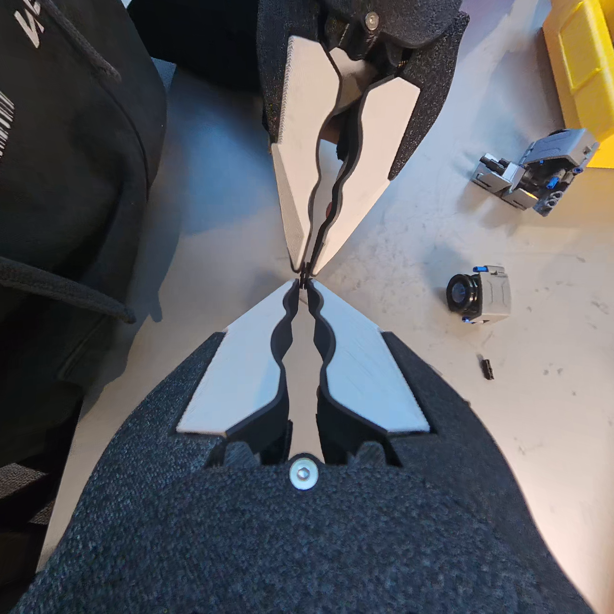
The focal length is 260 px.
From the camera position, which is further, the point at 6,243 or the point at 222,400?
the point at 6,243

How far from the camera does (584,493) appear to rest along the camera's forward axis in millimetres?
199

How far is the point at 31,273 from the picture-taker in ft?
0.403

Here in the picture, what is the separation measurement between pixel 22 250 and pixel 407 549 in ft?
0.656

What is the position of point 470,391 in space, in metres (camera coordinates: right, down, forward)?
(0.133, 0.068, 0.208)

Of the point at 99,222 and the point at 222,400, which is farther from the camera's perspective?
the point at 99,222

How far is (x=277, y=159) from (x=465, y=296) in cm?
16.8

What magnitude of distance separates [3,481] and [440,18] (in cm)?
68.0

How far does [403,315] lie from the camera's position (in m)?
0.217

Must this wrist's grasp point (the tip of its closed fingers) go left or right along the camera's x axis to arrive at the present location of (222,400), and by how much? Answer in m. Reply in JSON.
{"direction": "left", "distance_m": 0.023}

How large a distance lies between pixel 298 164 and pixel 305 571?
0.140 m

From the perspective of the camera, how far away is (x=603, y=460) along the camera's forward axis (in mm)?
205

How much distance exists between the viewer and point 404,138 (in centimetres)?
12.8

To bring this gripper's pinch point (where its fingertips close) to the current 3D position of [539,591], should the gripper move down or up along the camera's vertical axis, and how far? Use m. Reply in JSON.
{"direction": "down", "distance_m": 0.057}

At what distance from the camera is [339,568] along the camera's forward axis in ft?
0.132

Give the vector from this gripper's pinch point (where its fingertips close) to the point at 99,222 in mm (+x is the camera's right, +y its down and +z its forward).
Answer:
(-139, -42, 20)

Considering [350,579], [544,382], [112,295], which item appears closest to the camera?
[350,579]

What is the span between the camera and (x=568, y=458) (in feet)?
0.666

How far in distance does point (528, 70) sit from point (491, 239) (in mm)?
213

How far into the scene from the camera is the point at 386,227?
0.232 metres

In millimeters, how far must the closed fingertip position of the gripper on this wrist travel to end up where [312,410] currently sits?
103

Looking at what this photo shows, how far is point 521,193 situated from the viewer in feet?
0.724

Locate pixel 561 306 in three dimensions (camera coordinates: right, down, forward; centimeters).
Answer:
(22.6, 0.0, 22.9)

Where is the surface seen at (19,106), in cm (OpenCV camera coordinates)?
(-14.5, -10.2, 13.0)

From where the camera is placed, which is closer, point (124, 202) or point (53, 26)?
point (53, 26)

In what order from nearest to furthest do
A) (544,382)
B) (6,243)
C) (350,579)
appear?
(350,579) → (6,243) → (544,382)

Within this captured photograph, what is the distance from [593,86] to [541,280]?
0.176 meters
